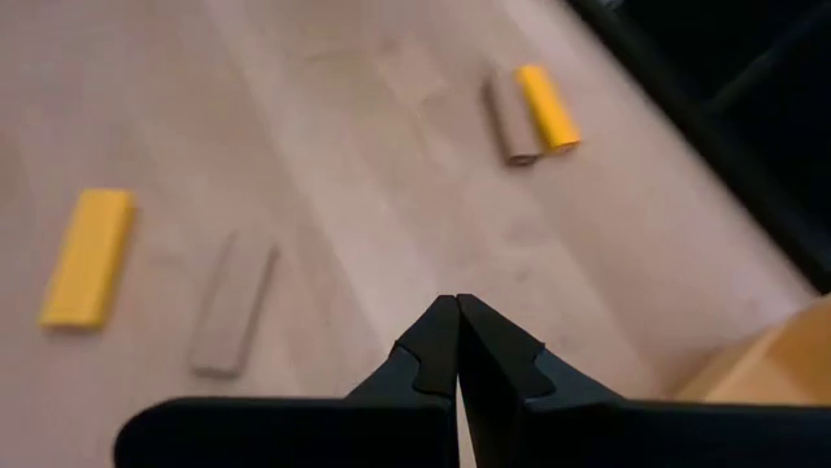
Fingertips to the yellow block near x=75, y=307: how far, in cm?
20.1
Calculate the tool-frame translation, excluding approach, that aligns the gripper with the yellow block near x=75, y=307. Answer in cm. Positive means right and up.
(-17.8, -4.8)
